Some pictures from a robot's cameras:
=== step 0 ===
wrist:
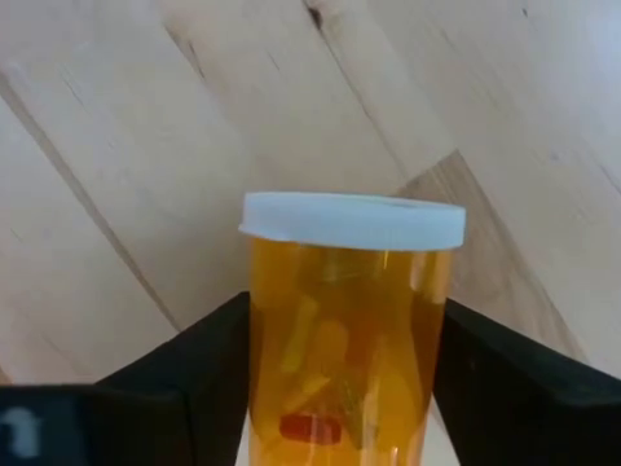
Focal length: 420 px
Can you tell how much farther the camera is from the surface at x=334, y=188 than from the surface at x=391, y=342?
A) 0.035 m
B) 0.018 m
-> A
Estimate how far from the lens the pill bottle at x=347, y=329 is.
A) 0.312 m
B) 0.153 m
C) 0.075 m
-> C
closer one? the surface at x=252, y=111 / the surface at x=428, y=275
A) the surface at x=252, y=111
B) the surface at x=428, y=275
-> B
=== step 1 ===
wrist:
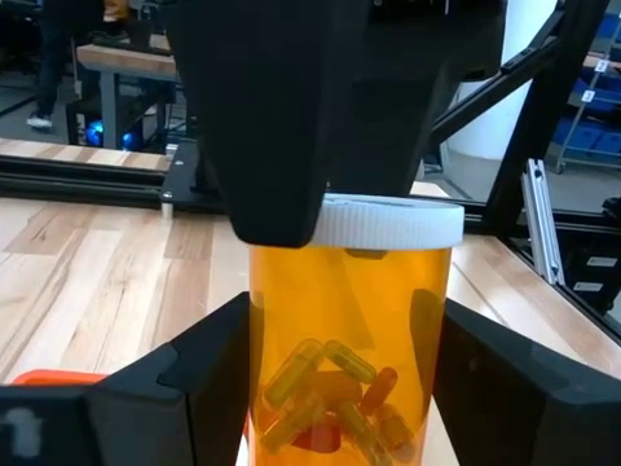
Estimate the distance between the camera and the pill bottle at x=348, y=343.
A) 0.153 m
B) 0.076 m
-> B
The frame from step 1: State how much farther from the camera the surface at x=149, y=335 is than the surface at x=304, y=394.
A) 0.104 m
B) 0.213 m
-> B
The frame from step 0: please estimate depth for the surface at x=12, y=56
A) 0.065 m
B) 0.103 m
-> B
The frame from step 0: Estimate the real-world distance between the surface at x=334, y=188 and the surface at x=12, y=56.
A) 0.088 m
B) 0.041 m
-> A
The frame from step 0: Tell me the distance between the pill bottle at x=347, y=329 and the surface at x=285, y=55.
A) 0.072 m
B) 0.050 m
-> A
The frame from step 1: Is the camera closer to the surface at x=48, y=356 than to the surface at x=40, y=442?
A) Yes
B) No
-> B
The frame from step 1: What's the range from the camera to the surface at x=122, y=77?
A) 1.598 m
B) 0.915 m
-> A
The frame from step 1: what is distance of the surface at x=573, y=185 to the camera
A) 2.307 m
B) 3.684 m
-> B
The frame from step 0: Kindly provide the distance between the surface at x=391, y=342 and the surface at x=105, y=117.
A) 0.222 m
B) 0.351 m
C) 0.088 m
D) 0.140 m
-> C
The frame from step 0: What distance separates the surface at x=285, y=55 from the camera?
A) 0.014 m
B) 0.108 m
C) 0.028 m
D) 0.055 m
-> B
